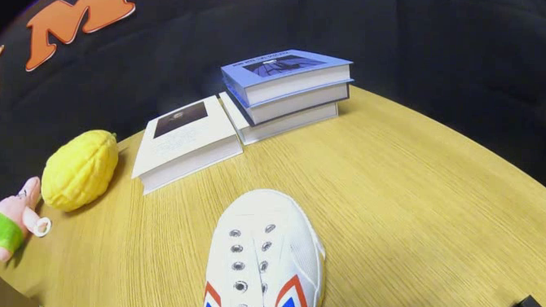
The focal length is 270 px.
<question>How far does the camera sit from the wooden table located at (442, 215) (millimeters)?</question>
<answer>~207 millimeters</answer>
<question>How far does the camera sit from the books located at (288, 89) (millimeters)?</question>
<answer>~357 millimeters</answer>
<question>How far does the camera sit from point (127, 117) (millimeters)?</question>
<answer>~671 millimeters</answer>
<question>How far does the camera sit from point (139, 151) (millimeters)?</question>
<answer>~406 millimeters</answer>
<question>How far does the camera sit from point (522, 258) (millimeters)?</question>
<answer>~138 millimeters</answer>
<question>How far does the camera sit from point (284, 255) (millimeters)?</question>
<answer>~160 millimeters</answer>
